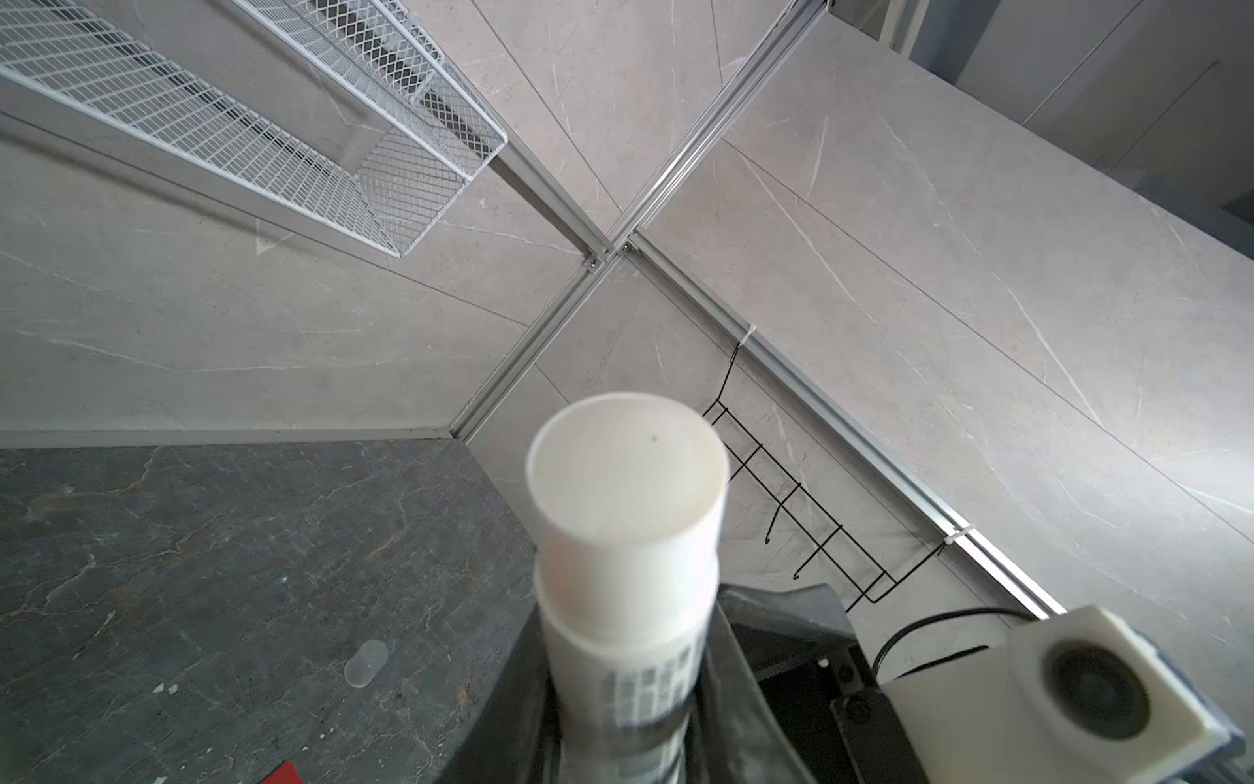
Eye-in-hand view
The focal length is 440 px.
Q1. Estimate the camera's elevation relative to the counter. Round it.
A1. about 16 in

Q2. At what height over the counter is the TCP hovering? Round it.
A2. about 14 in

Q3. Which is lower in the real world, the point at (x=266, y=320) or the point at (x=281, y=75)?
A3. the point at (x=266, y=320)

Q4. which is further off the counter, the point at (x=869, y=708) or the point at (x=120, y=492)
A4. the point at (x=869, y=708)

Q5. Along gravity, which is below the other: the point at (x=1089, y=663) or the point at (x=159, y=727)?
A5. the point at (x=159, y=727)

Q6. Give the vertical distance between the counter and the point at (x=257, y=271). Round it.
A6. about 7 in

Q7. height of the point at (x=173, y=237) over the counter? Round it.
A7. about 7 in

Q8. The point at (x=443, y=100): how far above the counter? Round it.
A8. about 16 in

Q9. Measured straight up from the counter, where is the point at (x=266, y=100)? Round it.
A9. about 12 in

